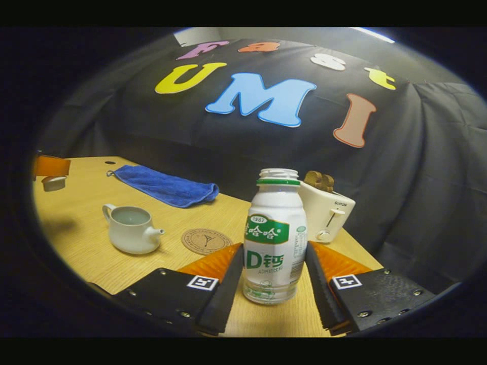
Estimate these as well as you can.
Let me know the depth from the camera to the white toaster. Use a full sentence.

The white toaster lies at roughly 35.7 cm from the camera.

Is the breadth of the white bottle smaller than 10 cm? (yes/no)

yes

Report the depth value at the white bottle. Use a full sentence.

The estimated depth of the white bottle from the camera is 12.0 cm.

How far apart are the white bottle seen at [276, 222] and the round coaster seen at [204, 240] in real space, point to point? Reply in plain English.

Straight-line distance, the white bottle seen at [276, 222] to the round coaster seen at [204, 240]: 19.0 cm.

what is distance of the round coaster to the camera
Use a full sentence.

The z-distance from the camera to the round coaster is 26.5 cm.

